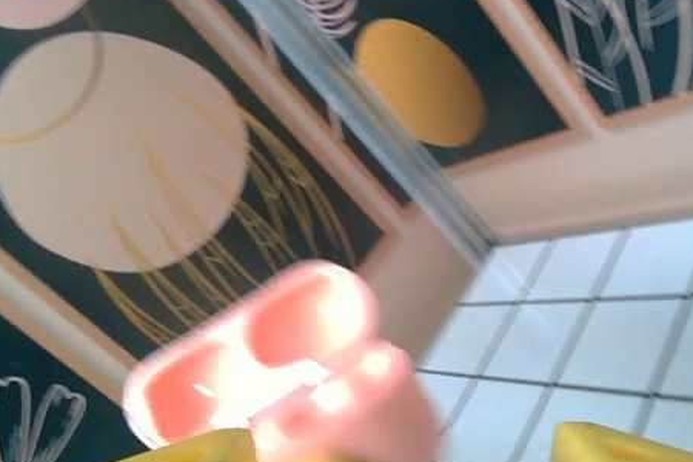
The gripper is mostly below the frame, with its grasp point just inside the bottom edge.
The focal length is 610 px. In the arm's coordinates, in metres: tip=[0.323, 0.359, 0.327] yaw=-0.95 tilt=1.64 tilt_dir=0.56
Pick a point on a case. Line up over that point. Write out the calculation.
Case: at (285, 371)
Where the gripper would land: below the picture
Gap right in the picture ≈ -0.026 m
Gap up in the picture ≈ 0.039 m
Picture right, in the arm's axes = (cos(yaw), sin(yaw)) = (cos(-0.95), sin(-0.95)) = (0.582, -0.813)
Picture up, in the arm's axes = (-sin(yaw), cos(yaw)) = (0.813, 0.582)
Move = gap right * picture right + gap up * picture up = -0.026 * (0.582, -0.813) + 0.039 * (0.813, 0.582) = (0.017, 0.044) m
Goal = tip + move = (0.323, 0.359) + (0.017, 0.044) = (0.340, 0.403) m
Distance to move = sqrt(0.017^2 + 0.044^2) = 0.047 m
Lined up to begin with (within 0.02 m)? 0.047 >= 0.02, so no
